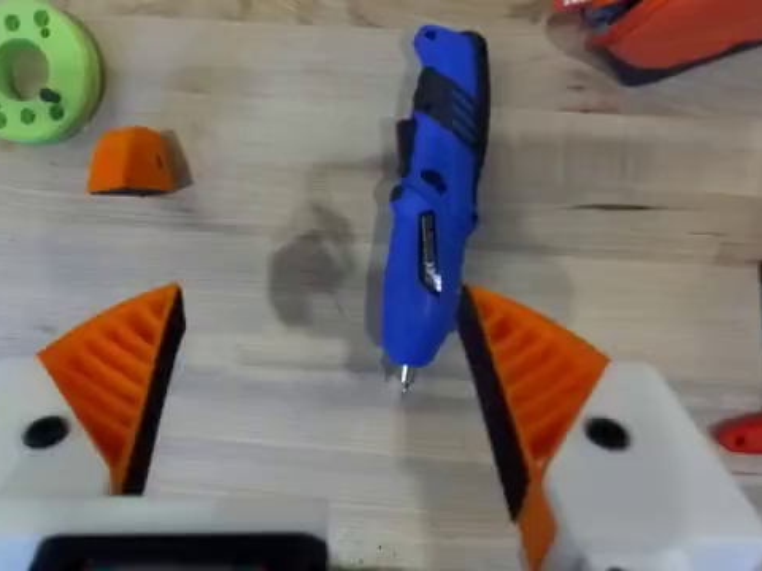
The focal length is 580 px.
I'd like the real length of the blue screwdriver, please. Round it. about 20 cm
Verify: width of the blue screwdriver > 9.8 cm? no
Could you work out the distance between the small orange wedge at (134, 162) and the blue screwdriver at (437, 206)? Round it. about 17 cm
What is the distance between the camera and the blue screwdriver? Round it. about 34 cm
